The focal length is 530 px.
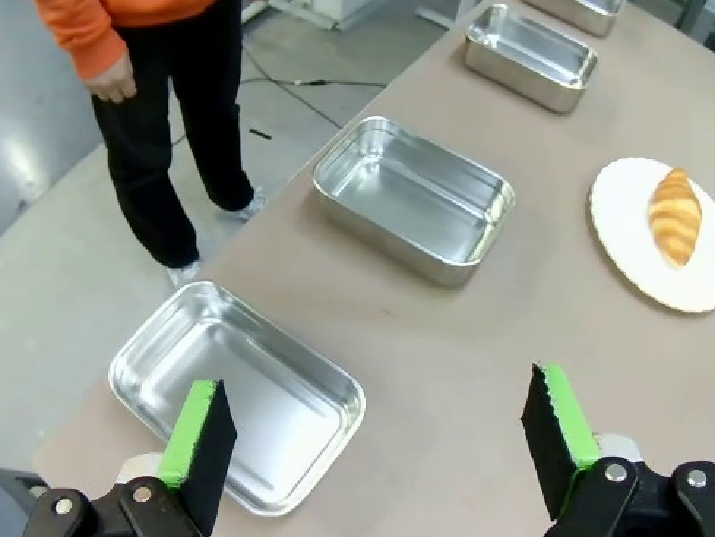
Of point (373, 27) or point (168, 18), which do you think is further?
point (373, 27)

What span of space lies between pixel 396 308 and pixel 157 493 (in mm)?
419

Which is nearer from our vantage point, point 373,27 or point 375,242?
point 375,242

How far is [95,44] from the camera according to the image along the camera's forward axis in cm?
67.9

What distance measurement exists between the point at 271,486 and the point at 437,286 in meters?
0.247

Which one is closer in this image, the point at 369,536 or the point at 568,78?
the point at 369,536

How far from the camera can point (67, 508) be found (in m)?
0.085

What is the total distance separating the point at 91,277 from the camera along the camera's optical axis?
59.37 inches

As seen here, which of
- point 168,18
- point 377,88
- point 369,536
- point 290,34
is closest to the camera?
point 369,536

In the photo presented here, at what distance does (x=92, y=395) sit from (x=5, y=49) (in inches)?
98.66

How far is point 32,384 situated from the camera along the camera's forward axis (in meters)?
1.317

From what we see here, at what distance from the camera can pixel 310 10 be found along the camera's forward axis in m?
2.242

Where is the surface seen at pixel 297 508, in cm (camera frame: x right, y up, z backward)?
(-4.7, -19.6, -40.2)

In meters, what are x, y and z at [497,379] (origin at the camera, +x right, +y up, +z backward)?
(0.130, -0.103, -0.475)

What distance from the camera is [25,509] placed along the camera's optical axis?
0.751 meters

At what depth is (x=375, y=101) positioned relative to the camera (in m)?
0.648

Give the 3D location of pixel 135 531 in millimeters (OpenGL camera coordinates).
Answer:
(-41, -50, -86)

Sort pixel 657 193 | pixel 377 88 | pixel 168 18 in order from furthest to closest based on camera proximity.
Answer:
pixel 377 88 → pixel 168 18 → pixel 657 193

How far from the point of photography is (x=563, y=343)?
0.499m

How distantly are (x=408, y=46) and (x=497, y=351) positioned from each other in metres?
1.989

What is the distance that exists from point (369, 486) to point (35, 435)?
4.135ft

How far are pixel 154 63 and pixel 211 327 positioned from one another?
2.085 feet

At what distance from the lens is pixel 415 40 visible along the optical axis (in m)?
2.205
